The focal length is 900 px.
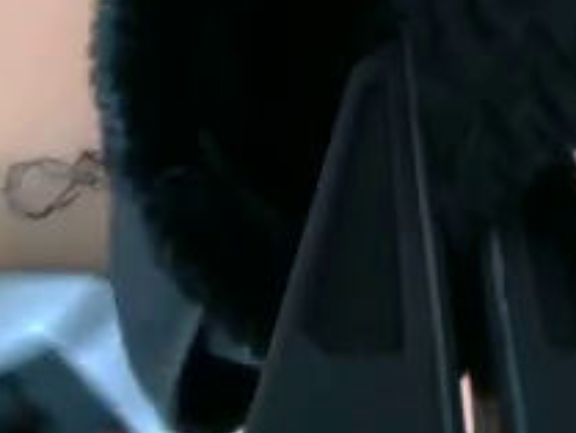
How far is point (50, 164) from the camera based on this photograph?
127.1 centimetres

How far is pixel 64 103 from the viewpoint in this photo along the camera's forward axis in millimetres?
1286

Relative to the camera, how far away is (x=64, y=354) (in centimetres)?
98.4

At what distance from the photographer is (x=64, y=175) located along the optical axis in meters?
1.268

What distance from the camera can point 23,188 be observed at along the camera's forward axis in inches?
49.70

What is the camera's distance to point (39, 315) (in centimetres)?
98.8
